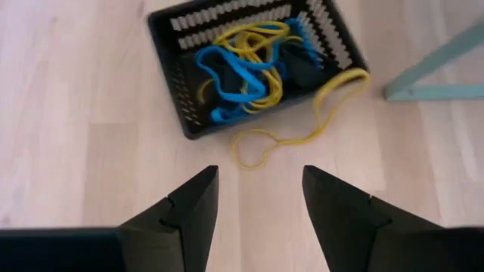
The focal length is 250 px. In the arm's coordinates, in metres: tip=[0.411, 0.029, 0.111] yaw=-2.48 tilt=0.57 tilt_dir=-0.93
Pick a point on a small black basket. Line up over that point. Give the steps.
Small black basket: pixel (187, 25)
Spot straight below the gripper: (250, 182)
Gap right in the picture ~ -0.059 m
Gap up in the picture ~ 0.137 m
Picture right, in the arm's axes = (cos(yaw), sin(yaw)) = (cos(-2.48), sin(-2.48)) = (-0.789, -0.614)
Picture up, in the arm's axes = (-sin(yaw), cos(yaw)) = (0.614, -0.789)
Move = gap right * picture right + gap up * picture up = -0.059 * (-0.789, -0.614) + 0.137 * (0.614, -0.789) = (0.131, -0.072) m
Goal = tip + move = (0.411, 0.029) + (0.131, -0.072) = (0.542, -0.043) m
Length of the move = sqrt(0.131**2 + (-0.072)**2) = 0.149 m
Already lined up (within 0.02 m)? 0.149 >= 0.02, so no
